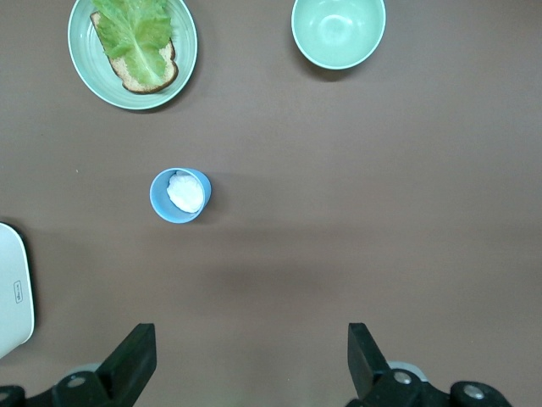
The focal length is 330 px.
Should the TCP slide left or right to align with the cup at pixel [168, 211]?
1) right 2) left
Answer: 2
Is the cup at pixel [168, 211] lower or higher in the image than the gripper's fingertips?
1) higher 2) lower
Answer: 1
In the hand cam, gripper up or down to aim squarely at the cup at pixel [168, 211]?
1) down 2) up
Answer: 2
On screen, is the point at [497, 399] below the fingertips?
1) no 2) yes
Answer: 2
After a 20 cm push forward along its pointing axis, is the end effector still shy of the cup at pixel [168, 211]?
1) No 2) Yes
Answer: 2
